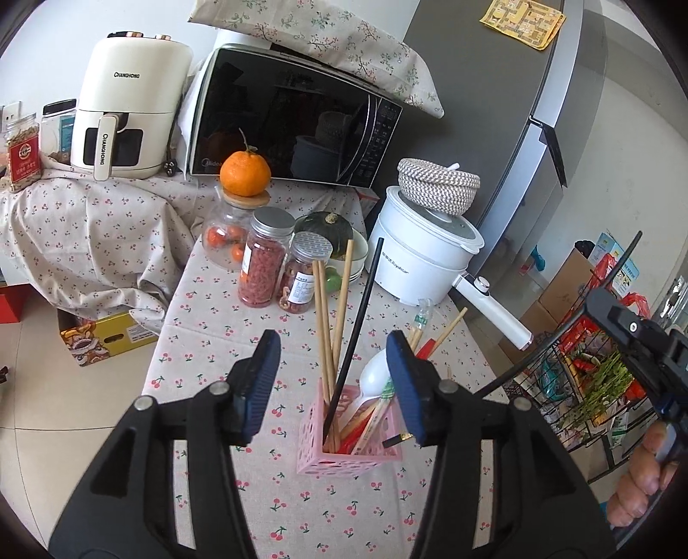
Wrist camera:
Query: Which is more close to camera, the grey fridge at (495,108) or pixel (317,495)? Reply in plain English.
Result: In the comparison between the grey fridge at (495,108) and pixel (317,495), the closer to the camera is pixel (317,495).
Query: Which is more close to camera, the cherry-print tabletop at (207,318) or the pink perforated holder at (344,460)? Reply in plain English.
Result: In the comparison between the cherry-print tabletop at (207,318) and the pink perforated holder at (344,460), the closer to the camera is the pink perforated holder.
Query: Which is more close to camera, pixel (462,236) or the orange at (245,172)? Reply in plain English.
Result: In the comparison between pixel (462,236) and the orange at (245,172), the closer to the camera is the orange at (245,172).
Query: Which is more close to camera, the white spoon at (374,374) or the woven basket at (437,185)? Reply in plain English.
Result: In the comparison between the white spoon at (374,374) and the woven basket at (437,185), the closer to the camera is the white spoon.
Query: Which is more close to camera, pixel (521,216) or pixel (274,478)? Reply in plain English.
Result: In the comparison between pixel (521,216) and pixel (274,478), the closer to the camera is pixel (274,478).
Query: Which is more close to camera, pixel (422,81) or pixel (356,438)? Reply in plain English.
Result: In the comparison between pixel (422,81) and pixel (356,438), the closer to the camera is pixel (356,438).
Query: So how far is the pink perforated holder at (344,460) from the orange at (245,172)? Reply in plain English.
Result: The orange at (245,172) lies at a distance from the pink perforated holder at (344,460) of about 38.0 centimeters.
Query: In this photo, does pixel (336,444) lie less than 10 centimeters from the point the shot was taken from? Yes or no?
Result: no
